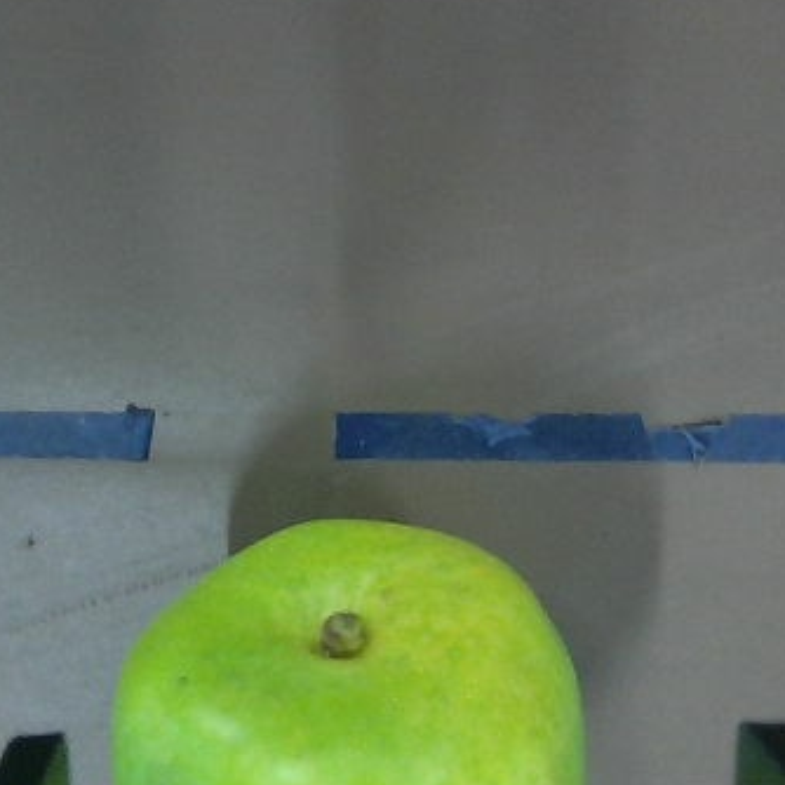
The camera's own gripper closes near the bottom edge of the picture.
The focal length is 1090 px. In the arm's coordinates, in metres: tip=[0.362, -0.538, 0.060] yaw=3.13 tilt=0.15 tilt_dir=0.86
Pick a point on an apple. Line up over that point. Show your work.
Apple: at (349, 725)
Spot straight below the gripper: (395, 753)
Gap right in the picture ≈ -0.007 m
Gap up in the picture ≈ 0.005 m
Picture right, in the arm's axes = (cos(yaw), sin(yaw)) = (cos(3.13), sin(3.13)) = (-1.000, 0.012)
Picture up, in the arm's axes = (-sin(yaw), cos(yaw)) = (-0.012, -1.000)
Move = gap right · picture right + gap up · picture up = -0.007 · (-1.000, 0.012) + 0.005 · (-0.012, -1.000) = (0.007, -0.005) m
Goal = tip + move = (0.362, -0.538) + (0.007, -0.005) = (0.369, -0.543) m
Distance to move = √(0.007² + (-0.005)²) = 0.009 m
Lined up before the move (within 0.02 m)? 0.009 < 0.02, so yes
